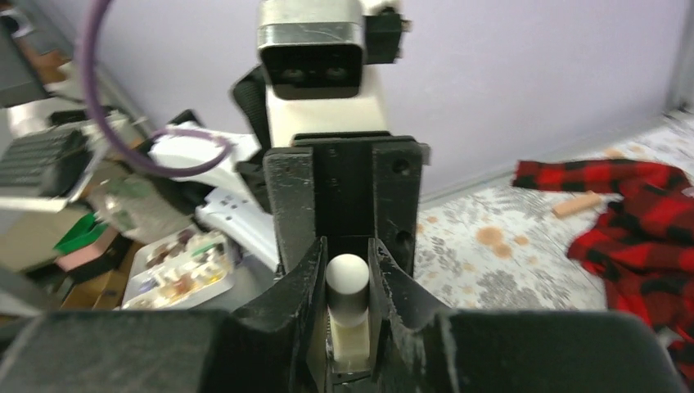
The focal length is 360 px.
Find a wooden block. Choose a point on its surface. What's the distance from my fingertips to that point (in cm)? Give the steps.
Where the fingertips would meet: at (348, 244), depth ≈ 14.9 cm
Wooden block: at (586, 201), depth ≈ 61.6 cm
Ahead = object depth - fingertip depth = 61.6 - 14.9 = 46.7 cm
Right of the fingertips ≈ 41.6 cm
Down from the fingertips ≈ -1.7 cm
Straight-line distance = sqrt(ahead^2 + right^2 + down^2) = sqrt(46.7^2 + 41.6^2 + (-1.7)^2) = 62.6 cm
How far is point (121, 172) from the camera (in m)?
0.755
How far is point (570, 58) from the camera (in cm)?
67.4
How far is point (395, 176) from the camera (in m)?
0.156
